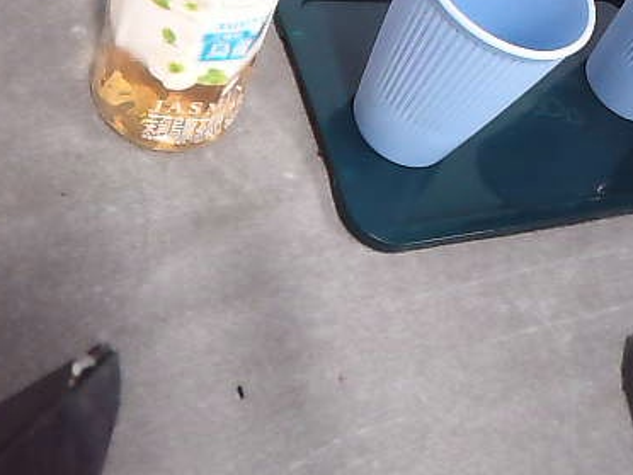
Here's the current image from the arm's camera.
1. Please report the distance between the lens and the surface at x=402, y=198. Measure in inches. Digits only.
14.7
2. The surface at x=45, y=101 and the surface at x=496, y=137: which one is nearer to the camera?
surface at x=45, y=101
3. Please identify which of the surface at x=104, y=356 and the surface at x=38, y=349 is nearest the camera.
surface at x=104, y=356
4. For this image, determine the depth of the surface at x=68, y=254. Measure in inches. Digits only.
12.5
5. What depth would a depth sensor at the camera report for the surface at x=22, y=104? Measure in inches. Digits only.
13.4
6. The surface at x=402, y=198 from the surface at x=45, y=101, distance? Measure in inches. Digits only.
6.6
